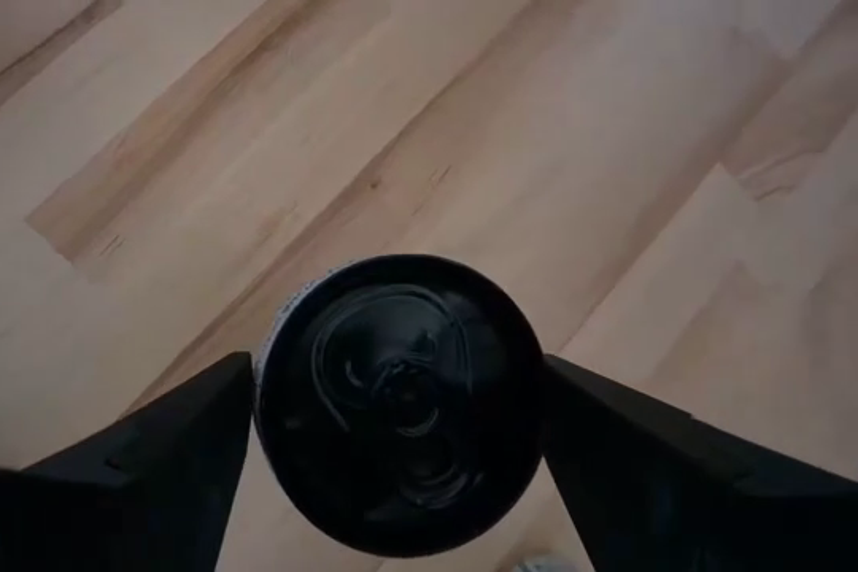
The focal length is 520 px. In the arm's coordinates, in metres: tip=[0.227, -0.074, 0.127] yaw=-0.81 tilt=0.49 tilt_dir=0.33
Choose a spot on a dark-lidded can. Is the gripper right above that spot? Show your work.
Dark-lidded can: pixel (399, 364)
Spot straight below the gripper: (402, 380)
Gap right in the image: about -0.004 m
Gap up in the image: about 0.004 m
Image right, in the arm's axes = (cos(yaw), sin(yaw)) = (cos(-0.81), sin(-0.81)) = (0.689, -0.724)
Image up, in the arm's axes = (-sin(yaw), cos(yaw)) = (0.724, 0.689)
Move = gap right * image right + gap up * image up = -0.004 * (0.689, -0.724) + 0.004 * (0.724, 0.689) = (0.000, 0.006) m
Goal = tip + move = (0.227, -0.074) + (0.000, 0.006) = (0.227, -0.068) m
Distance to move = sqrt(0.000^2 + 0.006^2) = 0.006 m
Lined up (within 0.02 m)? 0.006 < 0.02, so yes
